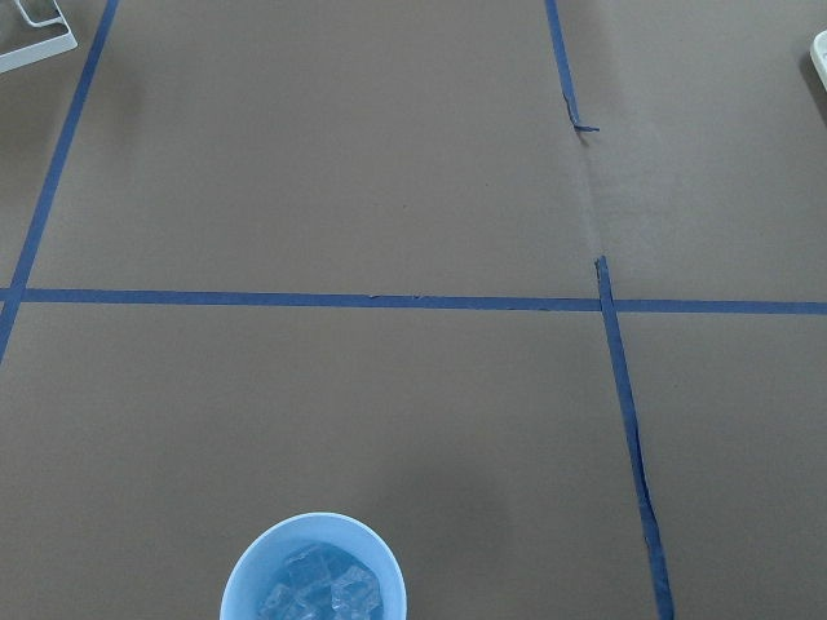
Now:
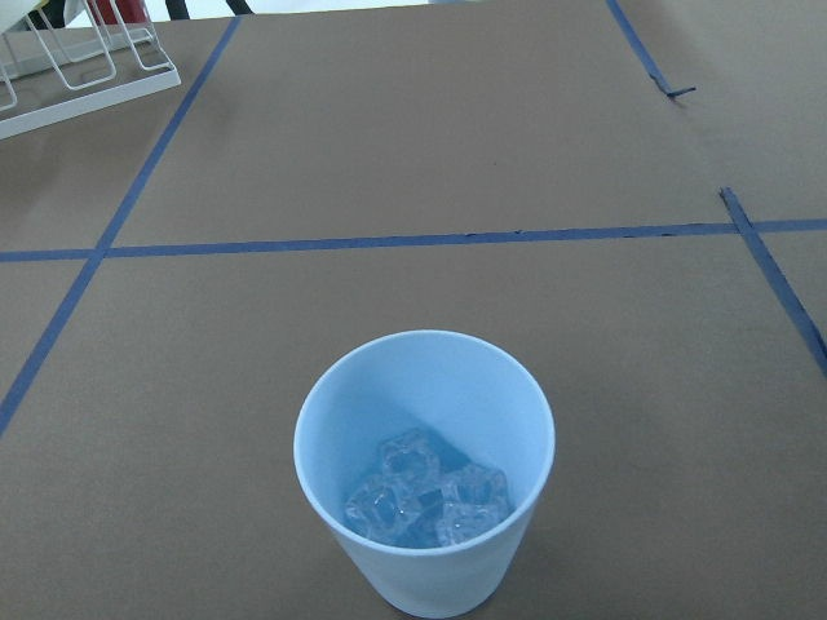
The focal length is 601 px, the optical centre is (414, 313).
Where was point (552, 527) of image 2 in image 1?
[413, 597]
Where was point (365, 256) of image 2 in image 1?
[277, 316]
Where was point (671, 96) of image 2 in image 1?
[577, 129]
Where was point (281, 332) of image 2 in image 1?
[201, 402]
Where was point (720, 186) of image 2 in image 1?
[597, 253]
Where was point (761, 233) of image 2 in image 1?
[619, 312]
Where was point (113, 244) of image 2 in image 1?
[28, 283]
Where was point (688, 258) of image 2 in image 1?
[554, 338]
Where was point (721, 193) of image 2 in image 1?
[597, 262]
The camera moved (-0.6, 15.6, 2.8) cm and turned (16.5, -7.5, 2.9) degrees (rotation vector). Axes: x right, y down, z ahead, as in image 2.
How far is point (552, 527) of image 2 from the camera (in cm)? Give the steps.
Match in image 1: (413, 597)
Lens distortion: small
Corrected for the turn = (413, 597) rotated by (-16.5, 7.5, -2.9) degrees = (524, 853)
Parallax in y = 853 - 527 = 326 px
Pixels from centre = 853 - 313 = 540 px
Depth = (focal length · move down - pixels from centre · move ahead) / parallax = (601 · 15.6 - 540 · 2.8) / 326 = (9375.6 - 1512) / 326 = 7863.6 / 326 = 24.1 cm
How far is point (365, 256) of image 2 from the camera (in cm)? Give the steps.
Match in image 1: (277, 316)
Lens distortion: small
Corrected for the turn = (277, 316) rotated by (-16.5, 7.5, -2.9) degrees = (359, 498)
Parallax in y = 498 - 256 = 242 px
Pixels from centre = 498 - 313 = 185 px
Depth = (focal length · move down - pixels from centre · move ahead) / parallax = (601 · 15.6 - 185 · 2.8) / 242 = (9375.6 - 518) / 242 = 8857.6 / 242 = 36.6 cm
